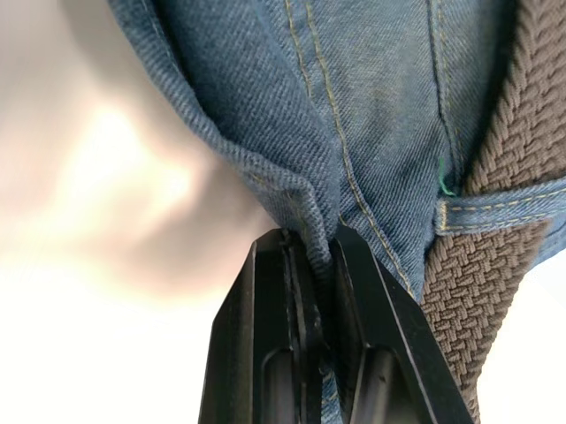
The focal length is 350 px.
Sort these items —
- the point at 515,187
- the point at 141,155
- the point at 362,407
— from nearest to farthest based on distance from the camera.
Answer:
the point at 362,407
the point at 141,155
the point at 515,187

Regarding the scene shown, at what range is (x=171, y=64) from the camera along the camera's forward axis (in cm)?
6.7

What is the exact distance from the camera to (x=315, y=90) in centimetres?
8.8

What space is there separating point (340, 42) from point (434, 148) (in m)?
0.046

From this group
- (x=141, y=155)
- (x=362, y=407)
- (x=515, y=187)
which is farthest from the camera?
(x=515, y=187)

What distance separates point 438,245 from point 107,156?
101mm

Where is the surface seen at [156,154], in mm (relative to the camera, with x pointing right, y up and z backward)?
(-31, 14, -86)

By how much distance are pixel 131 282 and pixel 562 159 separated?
5.35 inches

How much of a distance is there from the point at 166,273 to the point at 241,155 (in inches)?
1.85

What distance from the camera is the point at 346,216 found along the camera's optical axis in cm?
9.6

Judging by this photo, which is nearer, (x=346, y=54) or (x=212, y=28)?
(x=212, y=28)

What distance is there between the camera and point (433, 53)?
0.105m

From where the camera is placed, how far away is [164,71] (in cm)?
6.6

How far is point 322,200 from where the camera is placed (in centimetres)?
7.3

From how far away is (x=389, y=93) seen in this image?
10.0 cm

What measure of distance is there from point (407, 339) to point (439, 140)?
0.074 metres

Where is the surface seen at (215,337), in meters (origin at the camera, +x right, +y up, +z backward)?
(-0.012, -0.023, -0.061)

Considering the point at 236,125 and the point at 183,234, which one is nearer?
the point at 236,125

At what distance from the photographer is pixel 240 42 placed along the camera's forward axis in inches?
2.62

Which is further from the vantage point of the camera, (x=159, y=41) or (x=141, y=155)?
(x=141, y=155)

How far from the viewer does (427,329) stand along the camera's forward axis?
0.061 metres

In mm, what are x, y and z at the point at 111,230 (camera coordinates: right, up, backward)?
(-44, -5, -89)

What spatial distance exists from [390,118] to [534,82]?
4.8 cm
